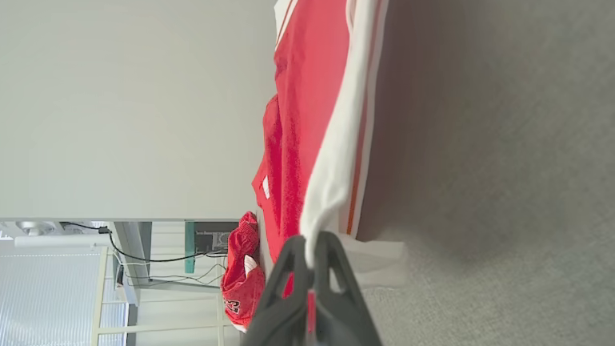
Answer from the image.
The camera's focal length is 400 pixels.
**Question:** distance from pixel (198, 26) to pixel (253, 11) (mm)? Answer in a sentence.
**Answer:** The distance separating pixel (198, 26) and pixel (253, 11) is roughly 109 mm.

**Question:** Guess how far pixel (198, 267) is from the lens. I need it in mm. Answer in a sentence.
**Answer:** Pixel (198, 267) lies at roughly 1557 mm from the camera.

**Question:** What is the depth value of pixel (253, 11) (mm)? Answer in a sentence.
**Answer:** As far as I can tell, pixel (253, 11) is 764 mm from the camera.

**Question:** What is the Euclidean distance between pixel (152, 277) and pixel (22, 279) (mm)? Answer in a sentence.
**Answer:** Pixel (152, 277) and pixel (22, 279) sit about 891 mm from each other.

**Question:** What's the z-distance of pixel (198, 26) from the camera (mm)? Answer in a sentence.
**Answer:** As far as I can tell, pixel (198, 26) is 764 mm from the camera.

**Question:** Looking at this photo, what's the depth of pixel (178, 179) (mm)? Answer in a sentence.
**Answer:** Pixel (178, 179) has a depth from the camera of 1069 mm.

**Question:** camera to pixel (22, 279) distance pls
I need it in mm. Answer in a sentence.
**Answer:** The distance from the camera to pixel (22, 279) comes out to 1900 mm.

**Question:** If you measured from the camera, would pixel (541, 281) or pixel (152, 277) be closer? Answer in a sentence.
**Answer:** Out of pixel (541, 281) and pixel (152, 277), closest to the camera is pixel (541, 281).

